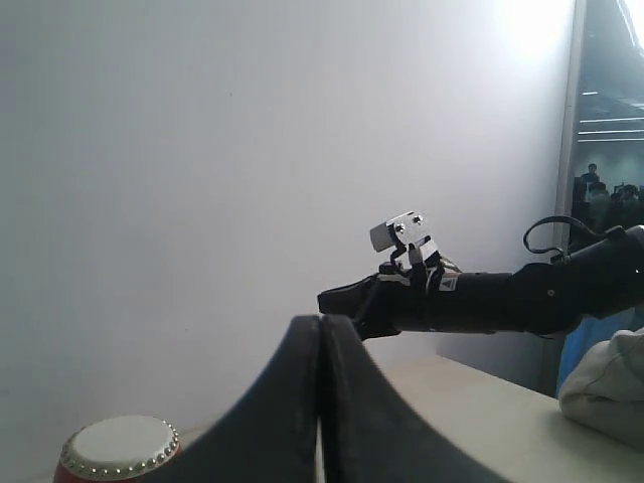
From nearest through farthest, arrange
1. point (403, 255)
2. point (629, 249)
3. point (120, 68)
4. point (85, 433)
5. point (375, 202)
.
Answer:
point (629, 249) → point (403, 255) → point (85, 433) → point (120, 68) → point (375, 202)

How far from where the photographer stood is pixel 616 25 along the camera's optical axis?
1.472m

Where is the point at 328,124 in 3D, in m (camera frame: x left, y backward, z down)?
(-0.015, -0.916, -0.175)

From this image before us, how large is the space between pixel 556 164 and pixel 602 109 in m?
0.285

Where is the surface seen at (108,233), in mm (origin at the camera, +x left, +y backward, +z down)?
(291, -683, 21)

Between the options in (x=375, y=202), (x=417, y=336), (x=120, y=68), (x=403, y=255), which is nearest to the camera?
(x=403, y=255)

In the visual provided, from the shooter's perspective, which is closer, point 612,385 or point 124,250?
point 124,250

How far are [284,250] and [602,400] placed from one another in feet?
1.904

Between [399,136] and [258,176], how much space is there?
36.2cm

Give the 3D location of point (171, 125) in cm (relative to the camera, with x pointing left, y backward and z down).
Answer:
(21.7, -72.5, -13.6)

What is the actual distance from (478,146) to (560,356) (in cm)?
80.0

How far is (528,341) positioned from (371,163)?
33.88 inches

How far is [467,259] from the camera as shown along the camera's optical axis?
1247 mm

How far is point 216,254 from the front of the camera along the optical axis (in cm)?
79.2

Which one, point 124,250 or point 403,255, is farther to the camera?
point 124,250

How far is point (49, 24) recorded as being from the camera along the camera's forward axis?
24.18 inches

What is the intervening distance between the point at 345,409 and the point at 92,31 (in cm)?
69.6

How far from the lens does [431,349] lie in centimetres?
118.6

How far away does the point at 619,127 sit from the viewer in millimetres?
1699

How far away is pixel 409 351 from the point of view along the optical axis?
3.721 feet

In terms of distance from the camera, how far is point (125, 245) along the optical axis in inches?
27.54

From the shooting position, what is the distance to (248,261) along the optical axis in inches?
32.71

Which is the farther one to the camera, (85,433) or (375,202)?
(375,202)
